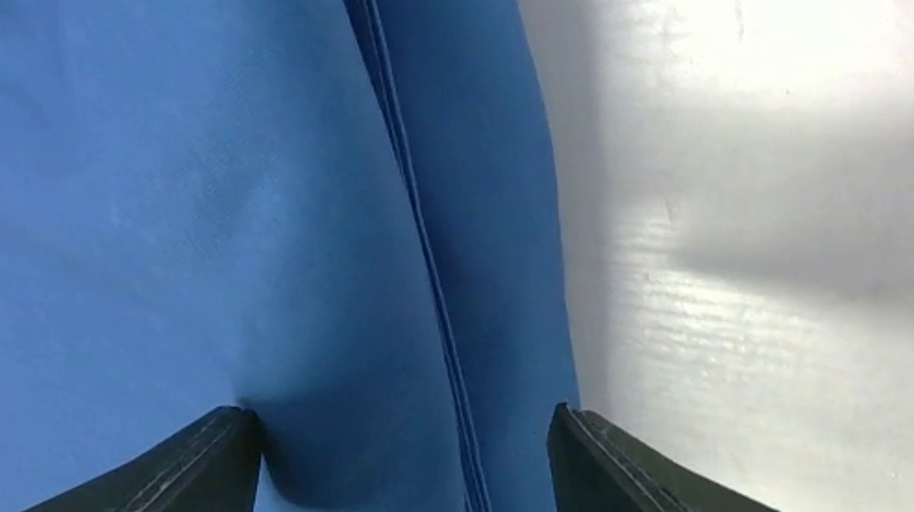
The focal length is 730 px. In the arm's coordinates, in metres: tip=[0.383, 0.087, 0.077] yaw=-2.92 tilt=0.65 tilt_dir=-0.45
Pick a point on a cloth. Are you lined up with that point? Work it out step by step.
Cloth: at (176, 148)
Going straight down, the gripper lands at: (390, 412)
Offset right in the image: about -0.040 m
Offset up in the image: about 0.052 m
Image right, in the arm's axes = (cos(yaw), sin(yaw)) = (cos(-2.92), sin(-2.92)) = (-0.976, -0.220)
Image up, in the arm's axes = (-sin(yaw), cos(yaw)) = (0.220, -0.976)
Move = offset right * image right + offset up * image up = -0.040 * (-0.976, -0.220) + 0.052 * (0.220, -0.976) = (0.050, -0.042) m
Target = tip + move = (0.383, 0.087) + (0.050, -0.042) = (0.433, 0.045) m
Length of the move = sqrt(0.050^2 + (-0.042)^2) = 0.065 m
Lined up (within 0.02 m)? 0.065 >= 0.02, so no
